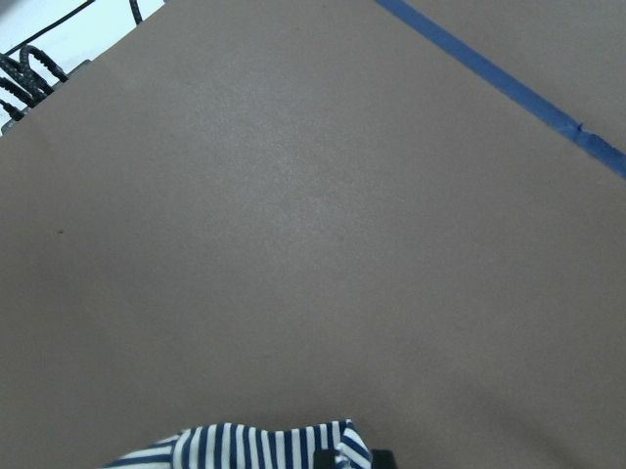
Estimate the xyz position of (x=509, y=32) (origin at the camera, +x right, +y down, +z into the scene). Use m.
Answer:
(0.103, -0.106, 0.238)

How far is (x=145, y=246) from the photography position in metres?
0.225

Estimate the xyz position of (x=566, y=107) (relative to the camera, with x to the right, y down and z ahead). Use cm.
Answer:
(12.3, -6.1, 21.9)

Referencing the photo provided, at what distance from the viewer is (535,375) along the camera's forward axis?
0.602ft

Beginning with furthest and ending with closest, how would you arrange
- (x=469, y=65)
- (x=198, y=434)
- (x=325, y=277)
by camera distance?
(x=469, y=65) > (x=325, y=277) > (x=198, y=434)

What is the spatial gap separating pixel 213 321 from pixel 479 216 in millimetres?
132

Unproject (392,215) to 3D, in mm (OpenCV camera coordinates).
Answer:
(37, -8, 214)

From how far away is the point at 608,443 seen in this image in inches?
6.78

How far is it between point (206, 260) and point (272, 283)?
0.035 m

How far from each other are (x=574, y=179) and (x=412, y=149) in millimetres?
75

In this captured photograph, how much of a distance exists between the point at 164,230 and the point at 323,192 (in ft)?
0.268

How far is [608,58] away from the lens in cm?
22.5

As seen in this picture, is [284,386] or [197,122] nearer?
[284,386]

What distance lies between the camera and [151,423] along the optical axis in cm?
19.6

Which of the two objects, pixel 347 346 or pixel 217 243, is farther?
pixel 217 243

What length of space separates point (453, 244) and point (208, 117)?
14.4 centimetres

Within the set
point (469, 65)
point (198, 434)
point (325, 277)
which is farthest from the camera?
point (469, 65)

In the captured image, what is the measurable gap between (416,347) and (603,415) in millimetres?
75

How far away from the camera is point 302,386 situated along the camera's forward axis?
194mm

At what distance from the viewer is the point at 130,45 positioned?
26.9 cm

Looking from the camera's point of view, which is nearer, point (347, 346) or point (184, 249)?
point (347, 346)

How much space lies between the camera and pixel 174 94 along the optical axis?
0.831 ft

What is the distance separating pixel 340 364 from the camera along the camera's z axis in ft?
0.639
